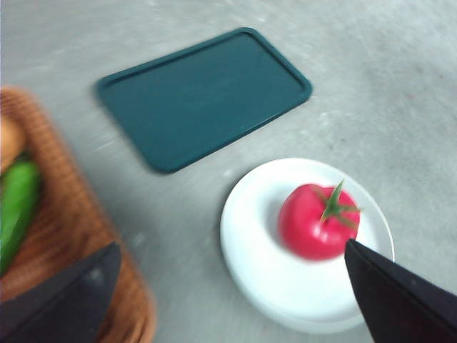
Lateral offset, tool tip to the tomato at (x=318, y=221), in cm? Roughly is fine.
right 8
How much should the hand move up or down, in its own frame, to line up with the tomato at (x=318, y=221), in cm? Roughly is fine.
down 8
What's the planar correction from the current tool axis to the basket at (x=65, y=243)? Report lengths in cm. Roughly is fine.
left 16, down 10
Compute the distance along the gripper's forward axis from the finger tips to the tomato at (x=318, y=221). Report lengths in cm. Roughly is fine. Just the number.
16
